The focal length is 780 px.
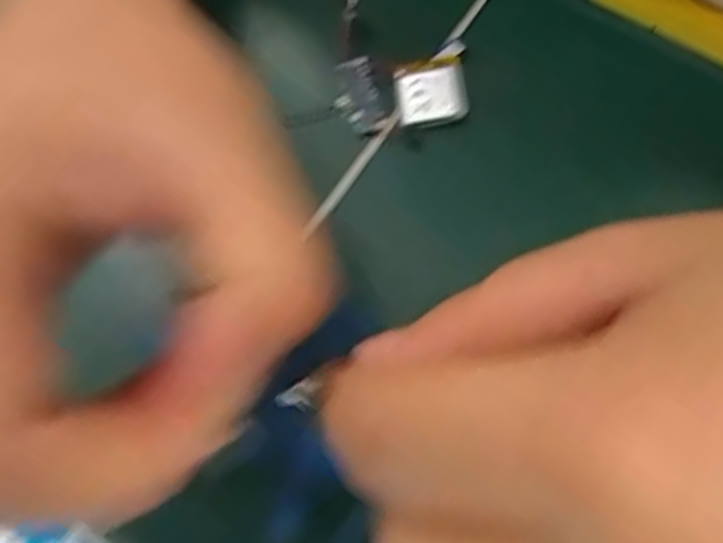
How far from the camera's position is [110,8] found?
0.521 feet

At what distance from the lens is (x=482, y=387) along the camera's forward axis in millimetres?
116

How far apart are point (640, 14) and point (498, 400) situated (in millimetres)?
202

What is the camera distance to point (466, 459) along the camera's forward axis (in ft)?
0.366

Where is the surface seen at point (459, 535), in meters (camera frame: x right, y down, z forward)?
(0.015, 0.037, 0.117)

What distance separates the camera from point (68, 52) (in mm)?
152

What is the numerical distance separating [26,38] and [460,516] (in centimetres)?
11.8

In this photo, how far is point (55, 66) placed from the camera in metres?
0.150

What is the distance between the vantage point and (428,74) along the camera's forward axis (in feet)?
0.842

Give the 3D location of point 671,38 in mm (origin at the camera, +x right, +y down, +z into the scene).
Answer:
(110, -83, 259)

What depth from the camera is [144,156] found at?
13.6 cm

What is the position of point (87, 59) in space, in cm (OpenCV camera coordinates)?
(-5.1, -4.1, 15.1)

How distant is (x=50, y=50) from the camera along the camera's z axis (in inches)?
6.00

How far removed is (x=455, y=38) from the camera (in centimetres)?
26.9
